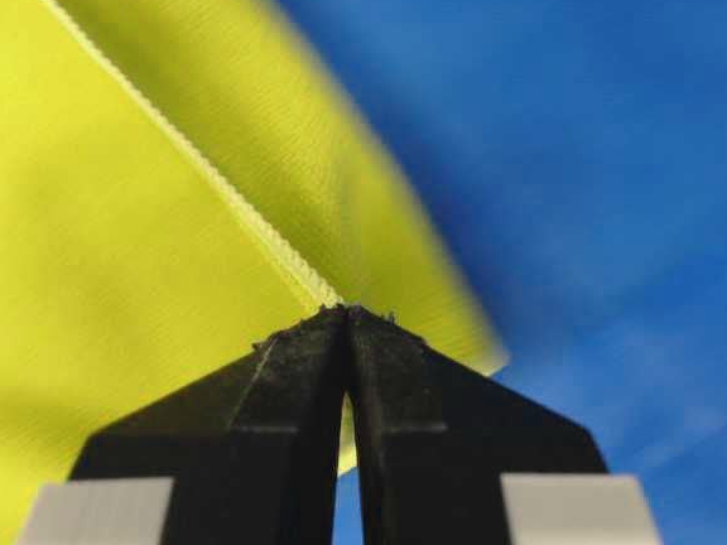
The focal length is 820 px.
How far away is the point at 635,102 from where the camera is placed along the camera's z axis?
8.81 inches

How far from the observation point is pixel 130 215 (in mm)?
215

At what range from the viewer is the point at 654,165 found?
22.3 centimetres

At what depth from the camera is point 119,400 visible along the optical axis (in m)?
0.212

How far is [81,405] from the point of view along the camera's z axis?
213 millimetres

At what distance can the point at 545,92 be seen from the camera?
0.225 metres

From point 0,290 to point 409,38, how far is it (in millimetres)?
129

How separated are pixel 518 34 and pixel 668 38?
0.132ft

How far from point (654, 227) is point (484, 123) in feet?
0.177

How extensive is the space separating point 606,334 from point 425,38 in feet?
0.311

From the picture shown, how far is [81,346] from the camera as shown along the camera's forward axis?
8.41 inches

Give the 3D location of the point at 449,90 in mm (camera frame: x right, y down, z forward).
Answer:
(24, -50, 226)

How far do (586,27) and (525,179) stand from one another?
1.75 inches

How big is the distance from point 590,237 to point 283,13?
0.345 ft

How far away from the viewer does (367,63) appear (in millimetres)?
228

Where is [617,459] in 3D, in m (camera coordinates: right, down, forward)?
(0.067, 0.049, 0.214)

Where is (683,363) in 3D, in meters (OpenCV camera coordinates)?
(0.086, 0.025, 0.220)

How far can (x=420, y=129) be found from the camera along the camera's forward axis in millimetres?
225
